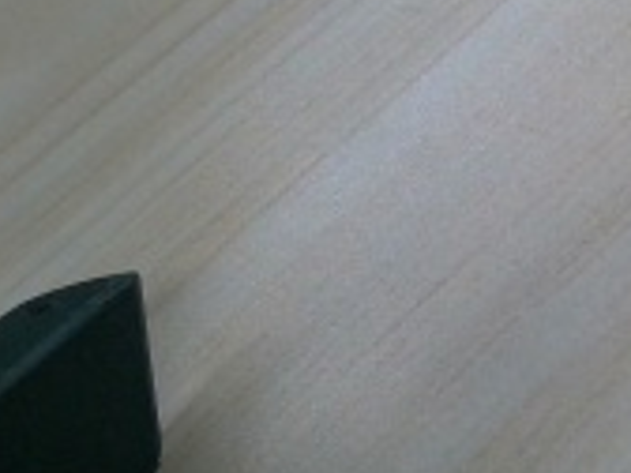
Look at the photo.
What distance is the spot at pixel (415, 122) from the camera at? Close to 4.7 inches.
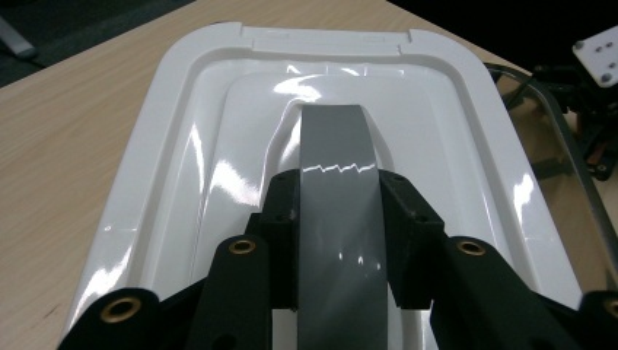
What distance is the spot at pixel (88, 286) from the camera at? Close to 3.5 inches.
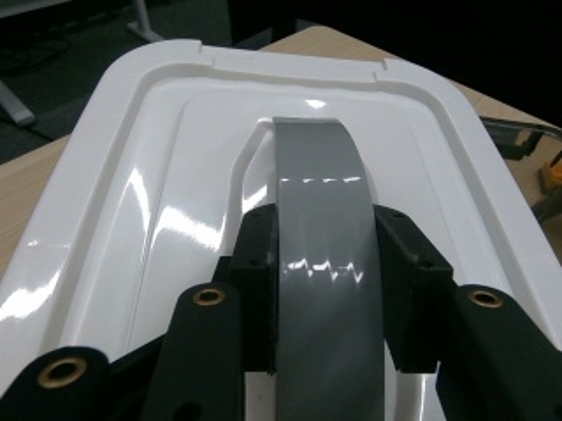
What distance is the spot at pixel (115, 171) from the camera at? Close to 5.2 inches.
